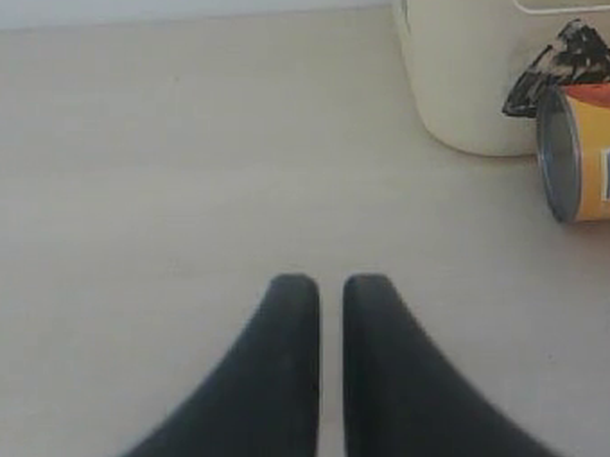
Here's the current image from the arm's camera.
Q1. What distance separates the surface at x=415, y=88 from the surface at x=113, y=147?
A1. About 185 mm

Q2. Tell me how far into the scene the surface at x=585, y=165 sits, measured from the camera.
A2. About 405 mm

Q3. Guess how far the surface at x=282, y=190 is from the lens.
A3. About 489 mm

Q4. Distance from camera to the surface at x=113, y=147: does it exceed 300 mm? True or false?
A4. True

